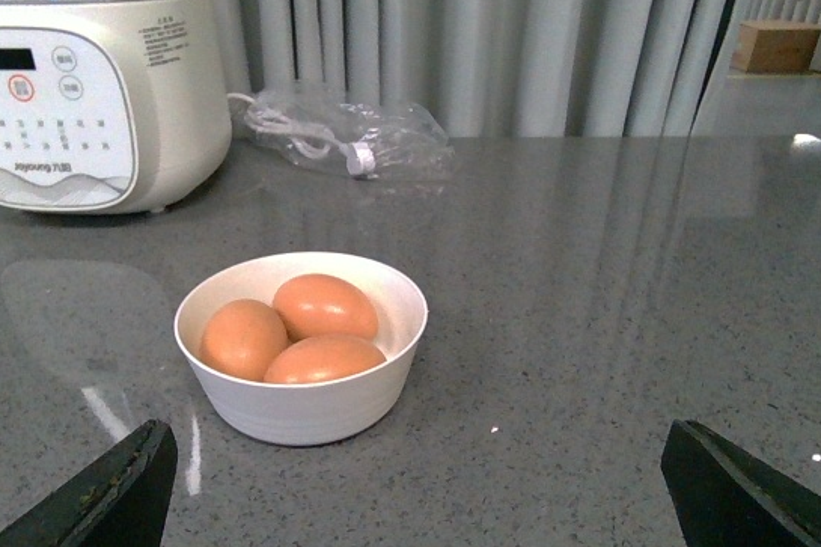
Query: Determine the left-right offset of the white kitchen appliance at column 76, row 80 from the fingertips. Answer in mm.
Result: Left by 205 millimetres.
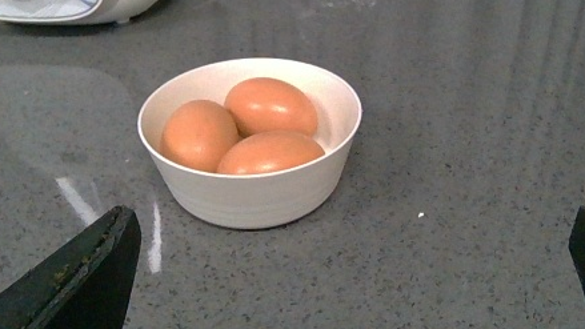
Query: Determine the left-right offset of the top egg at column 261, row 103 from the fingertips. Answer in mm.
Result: Left by 32 millimetres.
